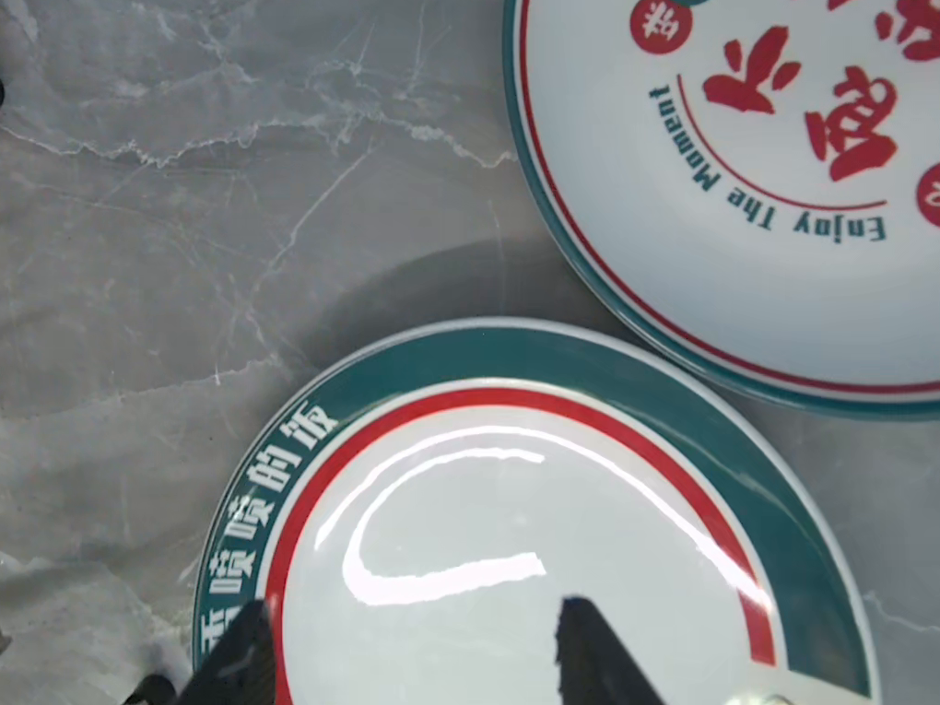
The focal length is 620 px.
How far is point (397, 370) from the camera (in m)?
0.196
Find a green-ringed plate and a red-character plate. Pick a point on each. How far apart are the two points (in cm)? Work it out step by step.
Green-ringed plate: pixel (510, 509), depth ≈ 20.0 cm
Red-character plate: pixel (894, 56), depth ≈ 18.2 cm
Gap in the image plane ≈ 17.1 cm
Depth gap = 20.0 − 18.2 = 1.8 cm
Total distance = √(gap in the image plane² + depth gap²) = √(17.1² + 1.8²) = 17.2 cm
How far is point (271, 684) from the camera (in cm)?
9.1
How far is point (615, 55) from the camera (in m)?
0.196
